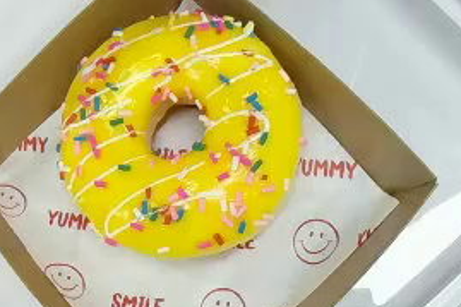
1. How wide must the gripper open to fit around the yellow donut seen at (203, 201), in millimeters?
87 millimeters
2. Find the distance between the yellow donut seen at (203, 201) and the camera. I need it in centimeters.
21.2 centimeters
